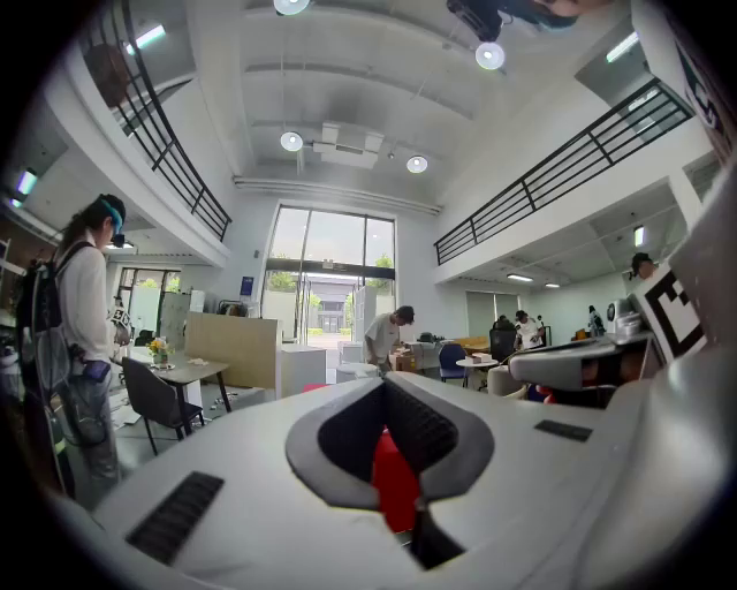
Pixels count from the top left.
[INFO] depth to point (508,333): 223 centimetres
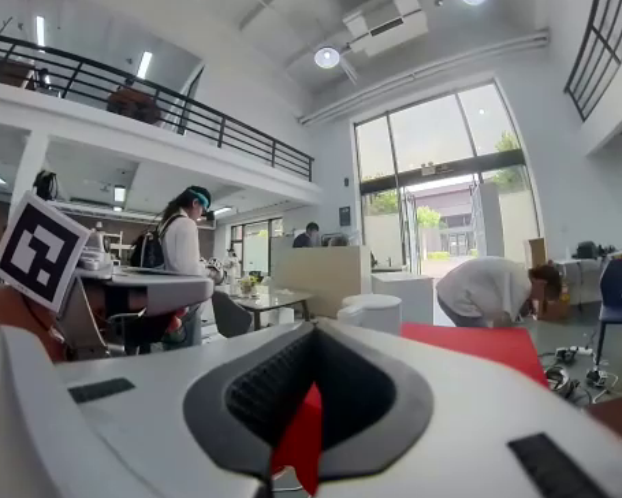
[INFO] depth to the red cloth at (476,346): 52 centimetres
